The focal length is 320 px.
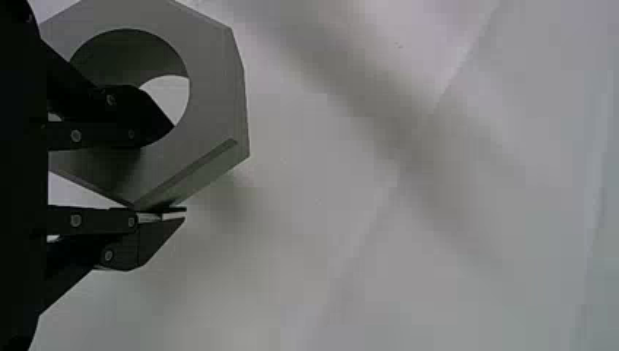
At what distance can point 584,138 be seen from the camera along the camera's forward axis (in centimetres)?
46.9

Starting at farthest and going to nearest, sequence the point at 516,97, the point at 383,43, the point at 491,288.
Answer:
1. the point at 516,97
2. the point at 383,43
3. the point at 491,288

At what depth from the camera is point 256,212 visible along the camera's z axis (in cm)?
25.8

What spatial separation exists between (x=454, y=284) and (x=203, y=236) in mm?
244

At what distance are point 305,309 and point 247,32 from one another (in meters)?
0.253

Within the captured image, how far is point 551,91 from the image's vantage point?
0.464 m

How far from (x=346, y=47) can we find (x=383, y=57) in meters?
0.046

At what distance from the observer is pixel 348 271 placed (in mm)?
274

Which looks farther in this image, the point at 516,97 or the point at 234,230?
the point at 516,97

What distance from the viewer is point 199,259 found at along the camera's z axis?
23.4 cm

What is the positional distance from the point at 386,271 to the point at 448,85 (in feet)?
0.789

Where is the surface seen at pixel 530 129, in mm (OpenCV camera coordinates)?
(297, -66, 423)

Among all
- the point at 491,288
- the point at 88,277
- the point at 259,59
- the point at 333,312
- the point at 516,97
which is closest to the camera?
the point at 88,277

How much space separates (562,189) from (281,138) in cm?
39.1

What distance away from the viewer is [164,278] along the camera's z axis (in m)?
0.223

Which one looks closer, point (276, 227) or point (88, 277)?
point (88, 277)

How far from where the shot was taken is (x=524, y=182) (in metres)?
0.390

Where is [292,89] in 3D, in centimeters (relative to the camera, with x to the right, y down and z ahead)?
(-1.7, -8.4, 29.9)

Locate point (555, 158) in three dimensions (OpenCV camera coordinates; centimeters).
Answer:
(33.5, -2.7, 42.7)

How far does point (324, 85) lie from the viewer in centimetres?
31.4

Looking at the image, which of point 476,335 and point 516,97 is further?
point 516,97

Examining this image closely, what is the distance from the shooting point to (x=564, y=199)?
41.2 cm

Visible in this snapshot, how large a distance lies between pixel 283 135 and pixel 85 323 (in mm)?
198
